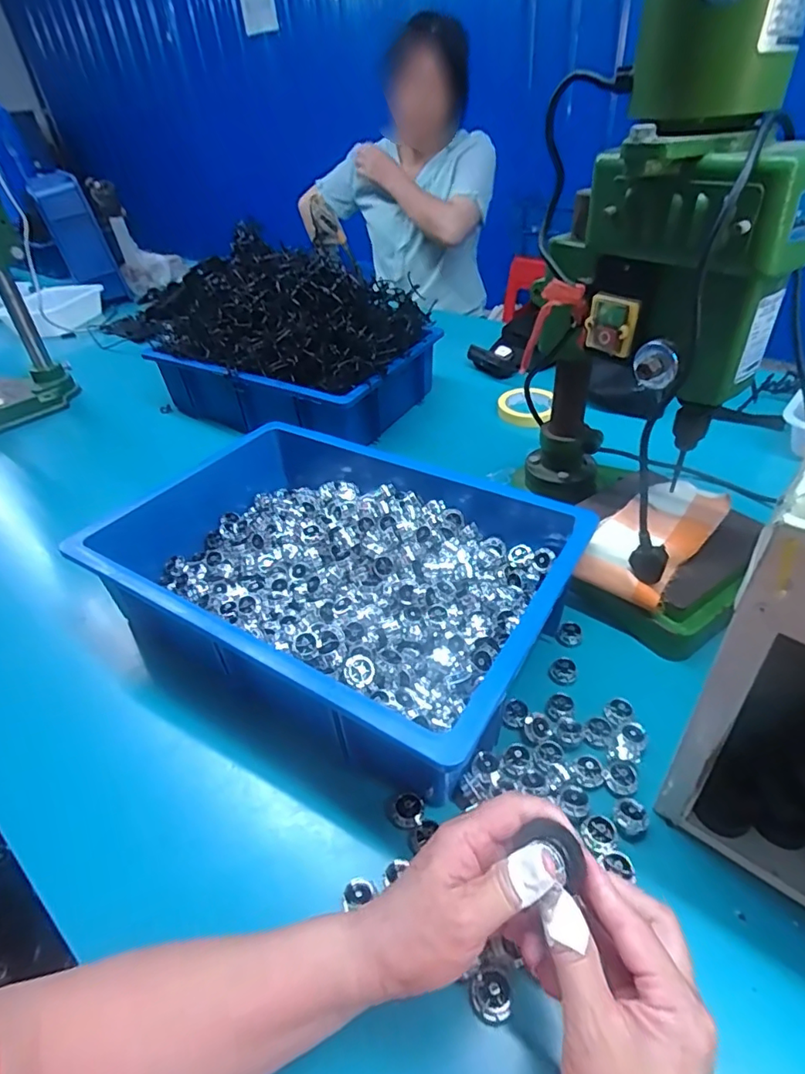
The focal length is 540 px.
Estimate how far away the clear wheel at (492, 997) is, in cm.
31.8
